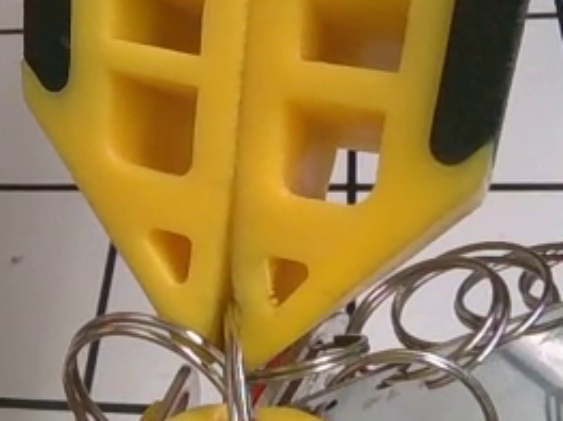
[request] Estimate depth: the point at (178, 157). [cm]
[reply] 9.7
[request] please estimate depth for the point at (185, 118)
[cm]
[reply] 9.6
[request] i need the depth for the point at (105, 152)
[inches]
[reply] 3.6
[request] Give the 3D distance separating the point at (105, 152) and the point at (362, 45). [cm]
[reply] 3.0
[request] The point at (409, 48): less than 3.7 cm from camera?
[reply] no
